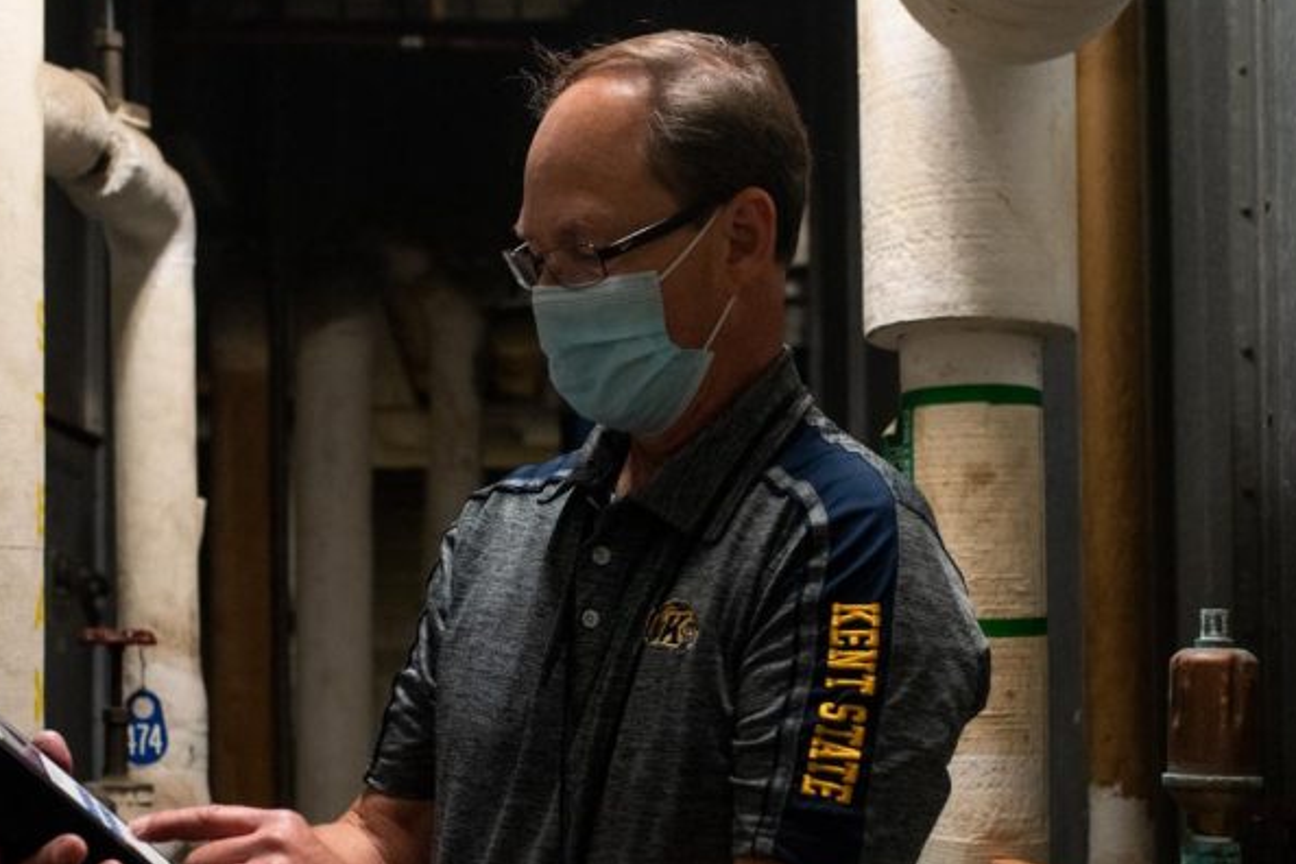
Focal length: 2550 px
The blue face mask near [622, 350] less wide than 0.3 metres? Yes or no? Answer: Yes.
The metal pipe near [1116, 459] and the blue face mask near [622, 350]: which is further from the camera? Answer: The metal pipe.
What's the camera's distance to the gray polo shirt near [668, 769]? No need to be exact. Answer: About 1.9 metres.
